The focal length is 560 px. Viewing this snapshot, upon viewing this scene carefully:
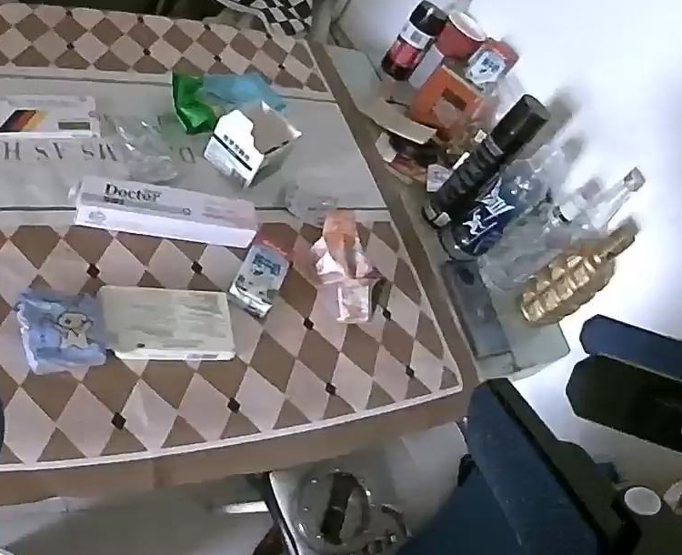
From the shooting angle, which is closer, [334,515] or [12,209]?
[12,209]

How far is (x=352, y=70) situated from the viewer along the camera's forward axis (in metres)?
0.996

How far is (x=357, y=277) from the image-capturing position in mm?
670

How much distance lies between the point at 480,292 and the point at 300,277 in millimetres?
312

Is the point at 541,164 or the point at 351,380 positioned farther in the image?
the point at 541,164

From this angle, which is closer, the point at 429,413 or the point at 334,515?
the point at 429,413

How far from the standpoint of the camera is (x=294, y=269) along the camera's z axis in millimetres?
685

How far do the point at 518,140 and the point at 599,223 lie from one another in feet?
0.656

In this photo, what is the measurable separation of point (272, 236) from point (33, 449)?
1.267ft

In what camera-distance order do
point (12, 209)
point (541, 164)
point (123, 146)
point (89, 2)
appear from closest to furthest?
point (12, 209) → point (123, 146) → point (541, 164) → point (89, 2)

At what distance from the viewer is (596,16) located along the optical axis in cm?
78.3

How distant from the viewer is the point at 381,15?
1214 millimetres

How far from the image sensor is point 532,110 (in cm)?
69.7

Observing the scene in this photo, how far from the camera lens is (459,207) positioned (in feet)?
2.722

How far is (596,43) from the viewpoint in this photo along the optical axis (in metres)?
0.794

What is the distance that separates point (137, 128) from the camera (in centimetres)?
66.7

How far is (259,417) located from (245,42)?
2.087 feet

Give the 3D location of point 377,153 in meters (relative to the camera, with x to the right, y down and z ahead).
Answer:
(0.063, -0.200, 0.892)

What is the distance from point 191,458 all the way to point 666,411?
464mm

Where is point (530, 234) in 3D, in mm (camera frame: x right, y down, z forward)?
(289, -59, 808)

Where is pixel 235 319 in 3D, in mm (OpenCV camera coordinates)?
(-115, 47, 607)

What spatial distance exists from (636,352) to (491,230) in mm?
601

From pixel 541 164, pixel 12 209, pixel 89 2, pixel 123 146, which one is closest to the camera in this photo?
pixel 12 209
